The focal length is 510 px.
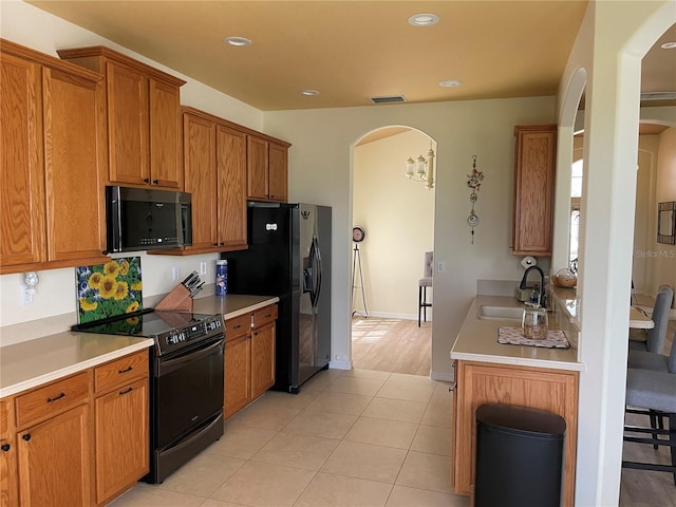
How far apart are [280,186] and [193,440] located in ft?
8.39

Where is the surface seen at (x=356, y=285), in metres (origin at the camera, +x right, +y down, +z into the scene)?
(0.30, 0.53, 8.35)

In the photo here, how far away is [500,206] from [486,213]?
14 centimetres

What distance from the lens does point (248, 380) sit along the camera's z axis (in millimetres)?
4004

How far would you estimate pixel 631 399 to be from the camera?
8.81 ft

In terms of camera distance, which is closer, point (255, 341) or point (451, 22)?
point (451, 22)

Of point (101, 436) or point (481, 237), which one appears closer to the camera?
point (101, 436)

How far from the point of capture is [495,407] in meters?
2.51

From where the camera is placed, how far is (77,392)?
7.66 ft

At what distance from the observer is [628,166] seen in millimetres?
2320

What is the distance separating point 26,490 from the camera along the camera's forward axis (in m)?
2.10

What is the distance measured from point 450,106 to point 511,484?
3.48 m

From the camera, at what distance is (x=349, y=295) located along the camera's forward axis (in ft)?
17.0

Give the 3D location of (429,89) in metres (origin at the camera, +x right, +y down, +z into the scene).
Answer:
(0.77, -1.38, 4.28)

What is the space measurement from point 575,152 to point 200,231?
192 inches

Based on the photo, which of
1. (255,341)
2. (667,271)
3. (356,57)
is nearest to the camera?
(356,57)

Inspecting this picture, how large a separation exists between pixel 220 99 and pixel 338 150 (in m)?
1.25

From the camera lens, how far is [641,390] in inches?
106

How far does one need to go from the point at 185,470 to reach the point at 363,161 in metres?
5.92

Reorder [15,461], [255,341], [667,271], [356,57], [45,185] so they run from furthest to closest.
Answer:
1. [667,271]
2. [255,341]
3. [356,57]
4. [45,185]
5. [15,461]

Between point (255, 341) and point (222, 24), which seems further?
point (255, 341)

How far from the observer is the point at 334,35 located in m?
3.04

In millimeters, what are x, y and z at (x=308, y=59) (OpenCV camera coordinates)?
(-200, -1336, 3514)
